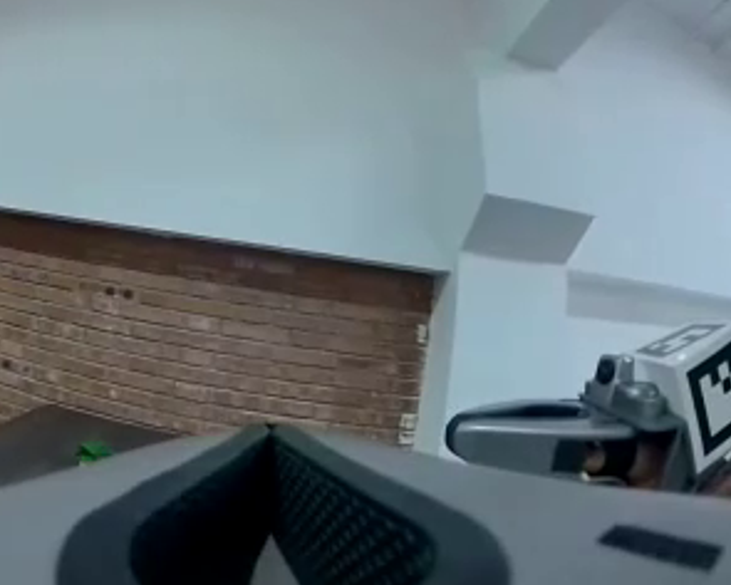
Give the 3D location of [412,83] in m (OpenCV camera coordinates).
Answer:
(0.203, -0.756, 1.268)

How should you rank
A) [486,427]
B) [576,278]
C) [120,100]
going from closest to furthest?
1. [486,427]
2. [120,100]
3. [576,278]

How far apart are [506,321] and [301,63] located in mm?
1118

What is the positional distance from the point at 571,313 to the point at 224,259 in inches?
53.40

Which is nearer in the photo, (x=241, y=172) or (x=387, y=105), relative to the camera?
(x=241, y=172)

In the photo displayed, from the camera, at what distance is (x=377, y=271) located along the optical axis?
4.354 ft

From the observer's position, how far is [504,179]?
1.068 metres

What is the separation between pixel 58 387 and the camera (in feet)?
3.342

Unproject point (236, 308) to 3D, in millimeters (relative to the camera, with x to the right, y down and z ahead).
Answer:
(-426, 61, 1202)

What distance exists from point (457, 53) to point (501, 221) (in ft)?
2.448

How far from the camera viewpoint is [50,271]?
1031mm

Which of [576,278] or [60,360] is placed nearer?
[60,360]

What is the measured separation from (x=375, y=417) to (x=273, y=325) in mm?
471

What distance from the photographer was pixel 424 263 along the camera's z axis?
48.31 inches

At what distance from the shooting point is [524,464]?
21.9 centimetres

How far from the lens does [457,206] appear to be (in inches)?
47.77

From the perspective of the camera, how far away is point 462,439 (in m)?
0.225

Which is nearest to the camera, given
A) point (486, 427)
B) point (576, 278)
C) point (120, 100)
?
point (486, 427)

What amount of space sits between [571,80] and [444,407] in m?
1.192

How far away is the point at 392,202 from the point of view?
1214 millimetres

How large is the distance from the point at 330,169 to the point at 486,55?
656 millimetres

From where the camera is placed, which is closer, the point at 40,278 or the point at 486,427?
the point at 486,427

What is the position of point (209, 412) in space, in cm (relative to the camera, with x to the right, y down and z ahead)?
(-50.0, 41.7, 115.8)
